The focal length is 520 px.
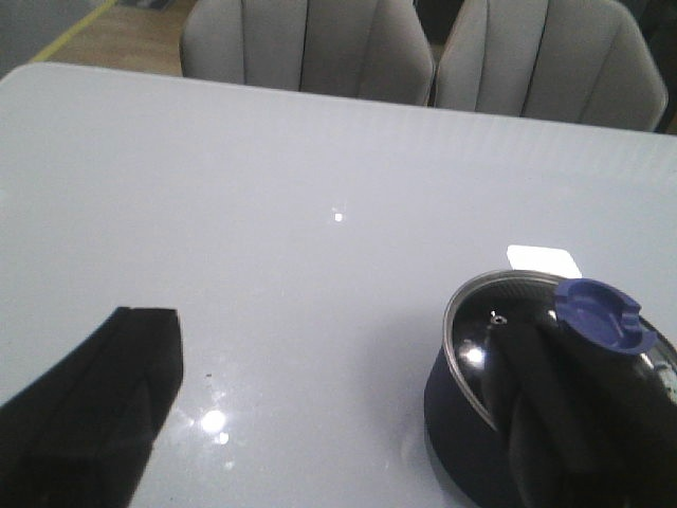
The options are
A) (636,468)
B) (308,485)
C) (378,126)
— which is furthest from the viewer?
(378,126)

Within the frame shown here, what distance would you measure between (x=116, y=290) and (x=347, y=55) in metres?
0.77

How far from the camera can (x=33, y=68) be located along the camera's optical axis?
74.9 centimetres

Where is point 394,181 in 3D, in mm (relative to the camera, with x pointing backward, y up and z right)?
(-665, 63, 70)

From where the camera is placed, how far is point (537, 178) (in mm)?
727

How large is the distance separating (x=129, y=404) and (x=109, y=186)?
21.40 inches

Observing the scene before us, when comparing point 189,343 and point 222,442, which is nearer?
point 222,442

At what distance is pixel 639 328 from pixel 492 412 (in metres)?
0.26

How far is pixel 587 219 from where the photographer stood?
65.9 cm

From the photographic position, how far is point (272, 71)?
1072mm

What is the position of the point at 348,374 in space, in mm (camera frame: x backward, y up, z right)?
(-419, -116, 7)

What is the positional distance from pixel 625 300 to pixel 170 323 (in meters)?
0.31

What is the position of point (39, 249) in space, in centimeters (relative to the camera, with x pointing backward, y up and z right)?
(-48.2, -1.7, -27.6)

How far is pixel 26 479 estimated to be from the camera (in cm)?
6.9

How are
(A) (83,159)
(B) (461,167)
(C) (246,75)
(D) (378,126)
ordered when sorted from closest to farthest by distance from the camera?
1. (A) (83,159)
2. (B) (461,167)
3. (D) (378,126)
4. (C) (246,75)

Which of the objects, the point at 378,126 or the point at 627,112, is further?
the point at 627,112

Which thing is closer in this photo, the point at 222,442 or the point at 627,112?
the point at 222,442

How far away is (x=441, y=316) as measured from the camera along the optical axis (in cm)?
48.4

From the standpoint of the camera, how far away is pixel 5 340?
40.2 cm

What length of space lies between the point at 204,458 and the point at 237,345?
0.316 feet

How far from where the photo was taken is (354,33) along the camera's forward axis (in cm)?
104.9

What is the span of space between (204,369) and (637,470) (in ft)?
1.22

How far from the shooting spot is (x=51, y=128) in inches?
25.30
